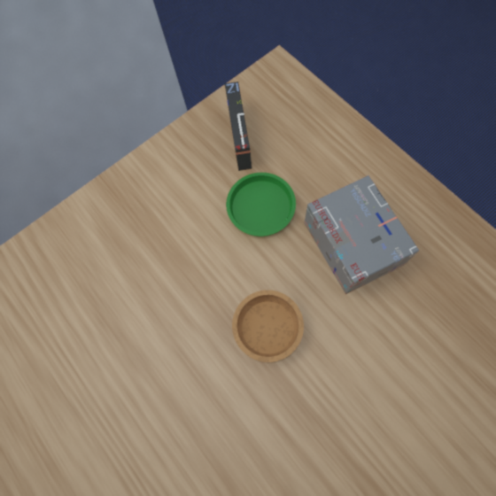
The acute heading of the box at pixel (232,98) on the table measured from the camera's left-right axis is 82 deg.
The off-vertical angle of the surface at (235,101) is 90 deg.
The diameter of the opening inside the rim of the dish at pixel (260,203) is 6.4 centimeters.
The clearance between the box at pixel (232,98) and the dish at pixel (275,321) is 13.8 centimeters.
